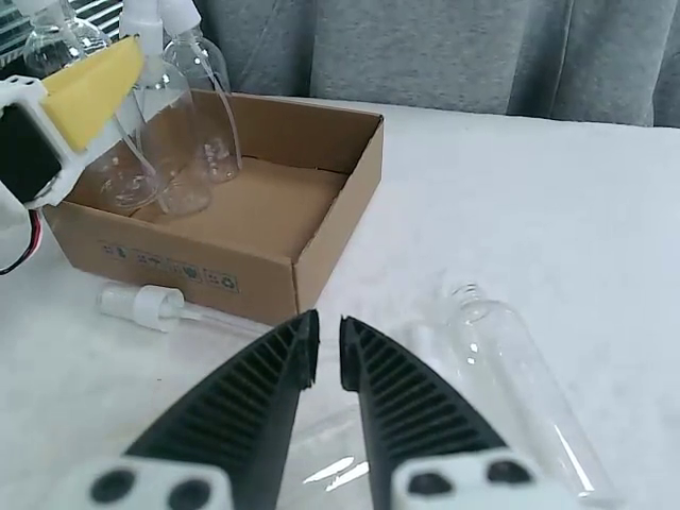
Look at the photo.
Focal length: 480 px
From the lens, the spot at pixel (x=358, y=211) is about 30.7 cm away.
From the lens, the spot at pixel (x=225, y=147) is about 34.6 cm away.
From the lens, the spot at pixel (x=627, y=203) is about 33.0 cm away.
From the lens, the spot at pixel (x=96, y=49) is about 21.8 cm away.
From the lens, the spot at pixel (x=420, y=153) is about 38.0 cm away.
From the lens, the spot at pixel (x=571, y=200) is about 33.3 cm away.
